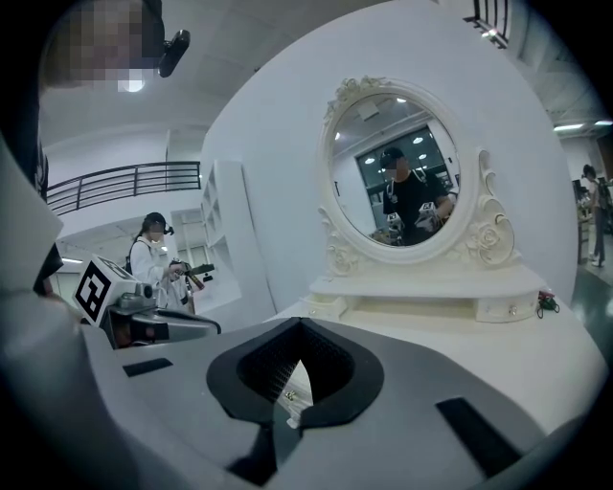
Camera-wise, the spot at pixel [260, 167] or the spot at pixel [396, 320], which is closer? Answer in a sentence.
Answer: Measured from the camera, the closer of the spot at pixel [260, 167] and the spot at pixel [396, 320] is the spot at pixel [396, 320].
Is the distance from the camera to the spot at pixel [236, 134] smaller than the distance from the camera to the spot at pixel [268, 157]? Answer yes or no.
Answer: No
Please determine how far apart the spot at pixel [420, 132] and the spot at pixel [260, 167] are. Round it. Answer in a sentence.
Answer: The distance of the spot at pixel [420, 132] from the spot at pixel [260, 167] is about 100 cm.
distance from camera to the spot at pixel [420, 132]? Round it. Answer in a sentence.
Answer: Relative to the camera, the spot at pixel [420, 132] sits at a depth of 32 cm.
